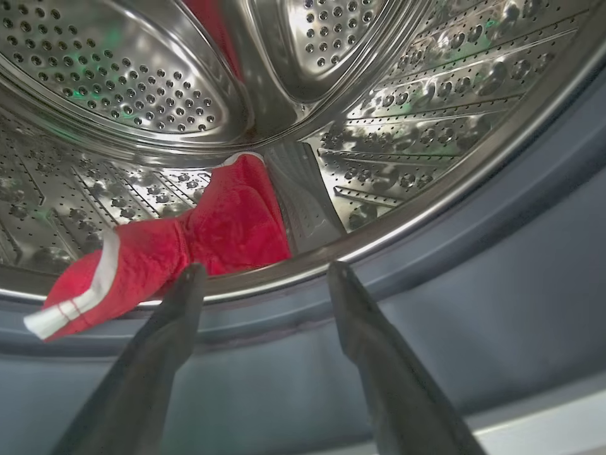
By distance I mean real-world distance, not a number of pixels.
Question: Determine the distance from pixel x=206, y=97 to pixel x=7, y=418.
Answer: 35.6 cm.

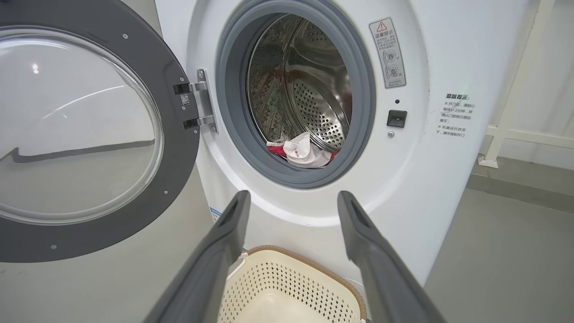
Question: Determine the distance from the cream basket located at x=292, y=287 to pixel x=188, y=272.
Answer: 55.6 cm.

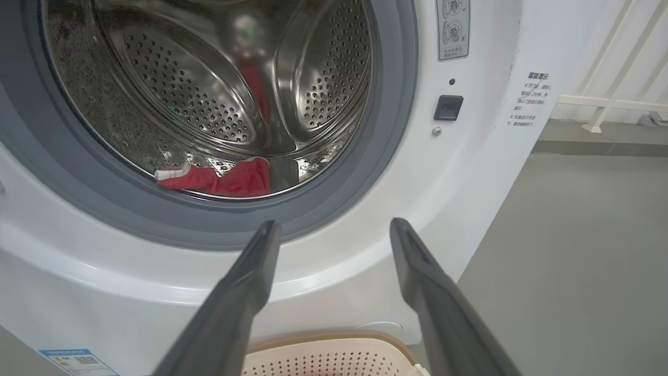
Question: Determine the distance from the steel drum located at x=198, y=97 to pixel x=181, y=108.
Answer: 4.7 cm.

